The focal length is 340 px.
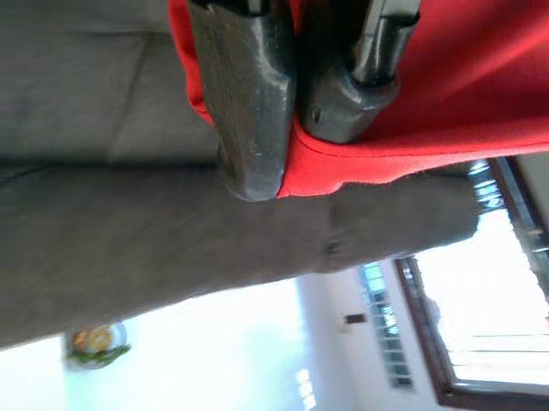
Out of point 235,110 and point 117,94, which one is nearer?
point 235,110

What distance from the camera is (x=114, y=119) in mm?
468

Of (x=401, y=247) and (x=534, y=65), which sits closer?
(x=534, y=65)

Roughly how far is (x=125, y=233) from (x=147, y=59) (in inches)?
9.98

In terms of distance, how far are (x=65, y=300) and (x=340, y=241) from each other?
0.56 meters

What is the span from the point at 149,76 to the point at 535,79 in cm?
50.1

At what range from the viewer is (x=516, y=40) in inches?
3.35

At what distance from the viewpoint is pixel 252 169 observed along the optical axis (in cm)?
7.2

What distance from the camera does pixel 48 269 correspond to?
1.320 ft

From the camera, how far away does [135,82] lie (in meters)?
0.48

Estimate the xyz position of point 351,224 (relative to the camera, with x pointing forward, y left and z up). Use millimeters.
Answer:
(787, -174, -49)

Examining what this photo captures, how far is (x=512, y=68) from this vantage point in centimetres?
8.5

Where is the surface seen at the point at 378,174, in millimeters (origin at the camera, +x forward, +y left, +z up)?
(76, -23, 7)

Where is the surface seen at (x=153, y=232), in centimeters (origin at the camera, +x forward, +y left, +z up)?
(47.4, 17.2, -4.0)

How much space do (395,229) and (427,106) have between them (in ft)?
2.66

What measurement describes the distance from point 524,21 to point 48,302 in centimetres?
49.6

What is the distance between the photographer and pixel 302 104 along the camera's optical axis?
61 mm

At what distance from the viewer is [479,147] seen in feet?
0.24

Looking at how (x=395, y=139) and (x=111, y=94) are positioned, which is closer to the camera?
(x=395, y=139)

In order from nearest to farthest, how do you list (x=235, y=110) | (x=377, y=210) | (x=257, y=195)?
(x=235, y=110)
(x=257, y=195)
(x=377, y=210)

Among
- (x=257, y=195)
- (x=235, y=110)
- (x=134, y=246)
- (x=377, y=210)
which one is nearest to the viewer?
(x=235, y=110)

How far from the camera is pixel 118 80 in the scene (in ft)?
1.52

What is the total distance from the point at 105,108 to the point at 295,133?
0.47 m
